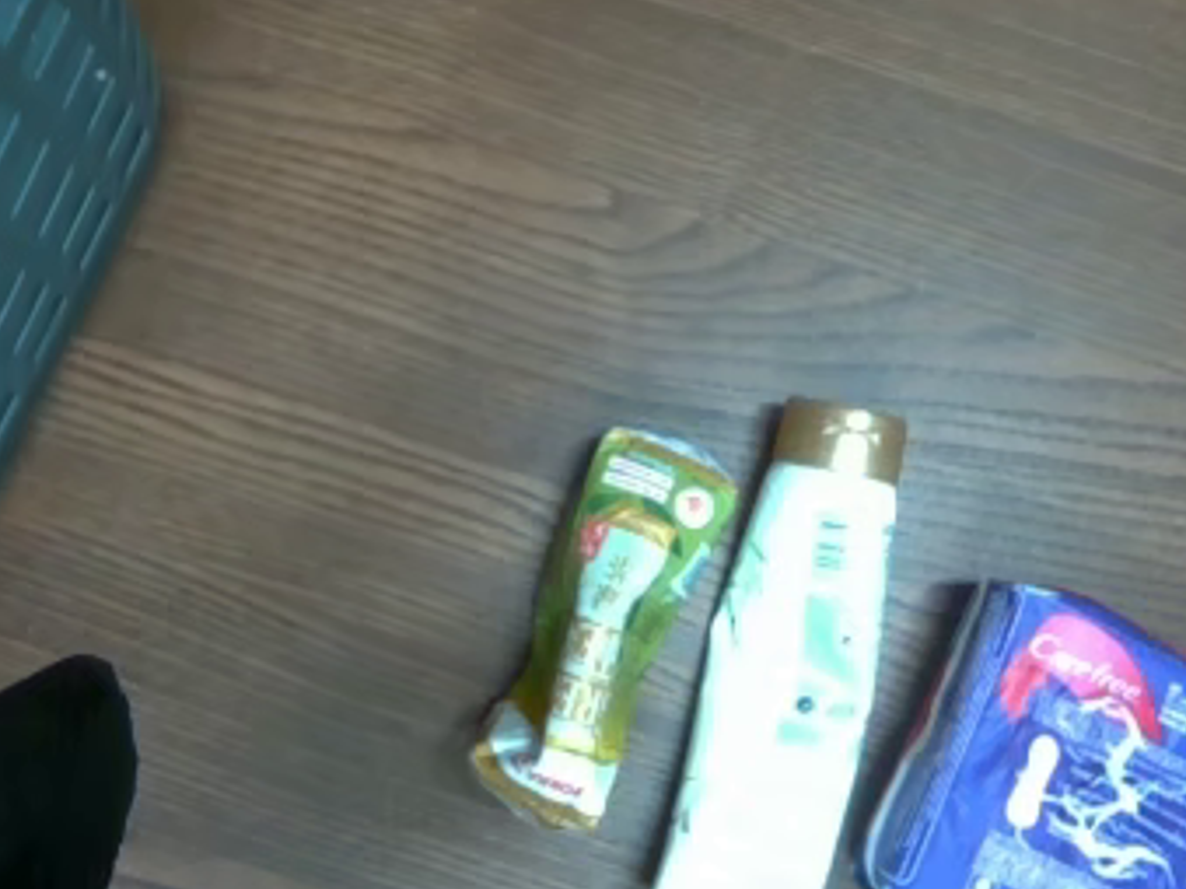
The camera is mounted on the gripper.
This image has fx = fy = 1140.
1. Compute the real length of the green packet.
13.7 cm
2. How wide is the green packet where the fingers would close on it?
4.5 cm
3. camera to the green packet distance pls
40.1 cm
